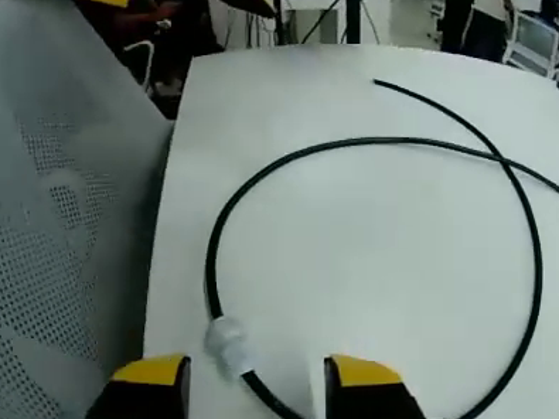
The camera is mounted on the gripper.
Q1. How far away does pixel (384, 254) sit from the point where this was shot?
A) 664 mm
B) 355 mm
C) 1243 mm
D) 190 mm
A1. D

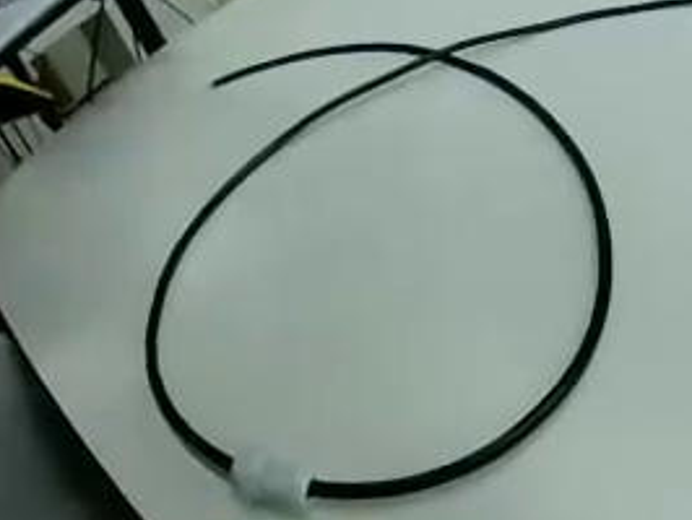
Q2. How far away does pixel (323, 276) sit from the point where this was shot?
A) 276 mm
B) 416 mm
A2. A

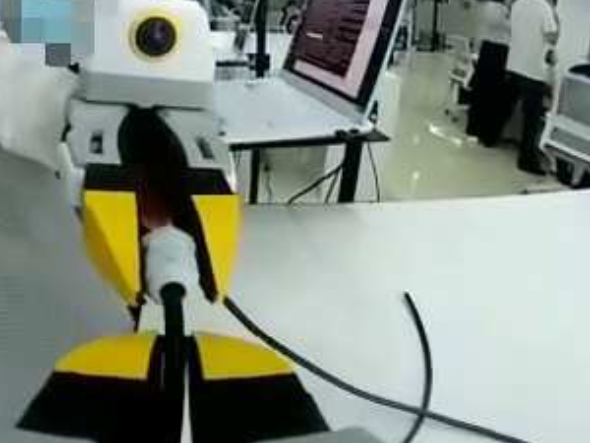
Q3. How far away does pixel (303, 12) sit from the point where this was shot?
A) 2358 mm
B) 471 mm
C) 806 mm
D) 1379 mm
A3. C

